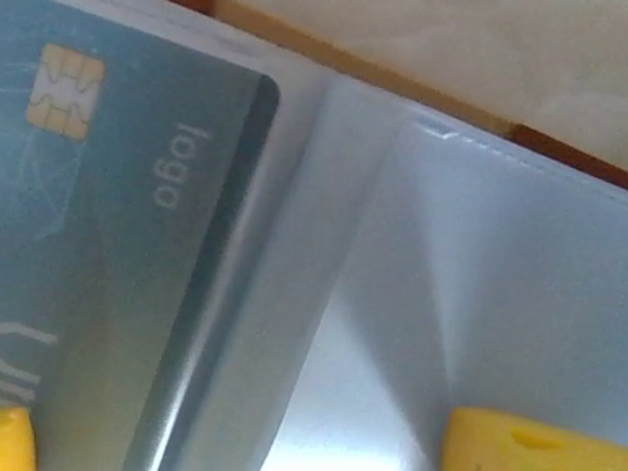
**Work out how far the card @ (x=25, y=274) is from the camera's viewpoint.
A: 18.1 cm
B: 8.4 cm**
B

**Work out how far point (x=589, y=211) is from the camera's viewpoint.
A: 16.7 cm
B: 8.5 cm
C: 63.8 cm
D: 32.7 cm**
B

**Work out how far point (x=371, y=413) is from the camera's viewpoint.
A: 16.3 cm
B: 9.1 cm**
B

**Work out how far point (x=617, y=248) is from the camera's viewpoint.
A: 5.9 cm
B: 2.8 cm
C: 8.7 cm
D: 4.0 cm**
C

